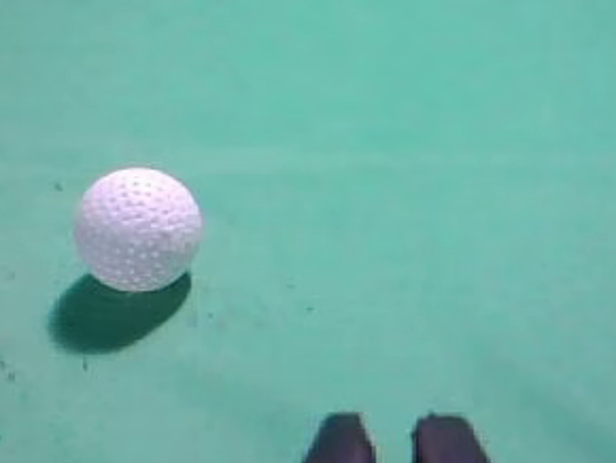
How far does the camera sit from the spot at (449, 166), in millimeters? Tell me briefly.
The distance from the camera to the spot at (449, 166) is 382 millimeters.
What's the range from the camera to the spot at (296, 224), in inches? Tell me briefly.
The spot at (296, 224) appears at a camera distance of 14.4 inches.
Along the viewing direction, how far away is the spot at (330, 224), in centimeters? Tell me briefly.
The spot at (330, 224) is at a depth of 36.3 centimeters.
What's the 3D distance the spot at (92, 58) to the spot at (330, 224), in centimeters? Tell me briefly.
Taking depth into account, the spot at (92, 58) and the spot at (330, 224) are 16.5 centimeters apart.
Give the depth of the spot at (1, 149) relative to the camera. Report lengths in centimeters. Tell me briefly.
The camera is separated from the spot at (1, 149) by 42.0 centimeters.
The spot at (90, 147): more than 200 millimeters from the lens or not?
yes
